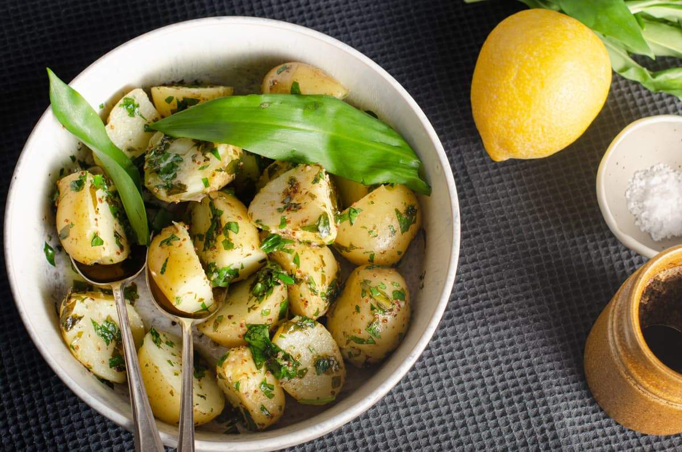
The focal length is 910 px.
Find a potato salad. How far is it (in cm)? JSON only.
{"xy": [236, 258], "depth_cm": 45.9}
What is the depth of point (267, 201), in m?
0.454
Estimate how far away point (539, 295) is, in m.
0.538
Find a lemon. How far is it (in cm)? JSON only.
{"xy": [538, 84], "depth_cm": 48.6}
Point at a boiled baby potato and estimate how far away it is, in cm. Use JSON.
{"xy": [370, 314], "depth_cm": 46.6}
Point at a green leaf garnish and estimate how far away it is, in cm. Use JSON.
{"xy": [303, 135], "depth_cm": 46.6}
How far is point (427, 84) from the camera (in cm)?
55.6
